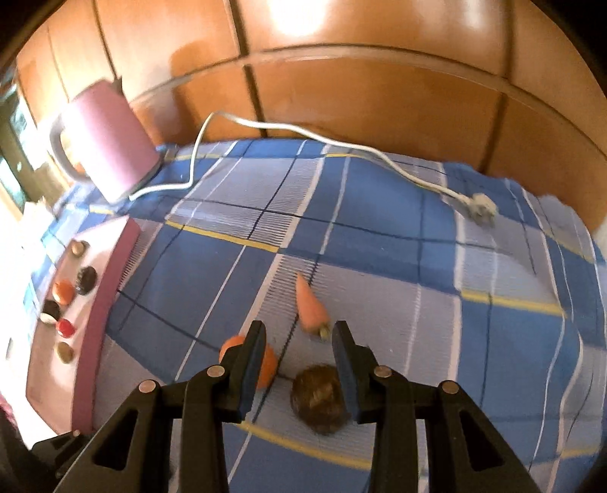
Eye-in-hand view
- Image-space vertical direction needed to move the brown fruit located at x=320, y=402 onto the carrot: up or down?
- up
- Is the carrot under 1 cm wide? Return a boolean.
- false
